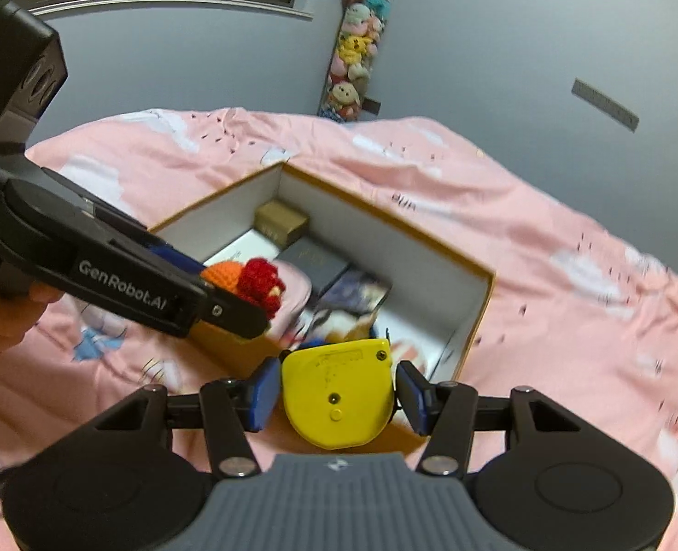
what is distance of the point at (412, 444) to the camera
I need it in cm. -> 21.7 cm
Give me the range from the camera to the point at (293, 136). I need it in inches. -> 26.6 in
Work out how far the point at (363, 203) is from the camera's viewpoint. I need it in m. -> 0.397 m
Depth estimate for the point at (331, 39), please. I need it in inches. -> 71.1 in
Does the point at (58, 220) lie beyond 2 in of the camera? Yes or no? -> yes
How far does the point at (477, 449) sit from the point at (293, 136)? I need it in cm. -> 64.9 cm
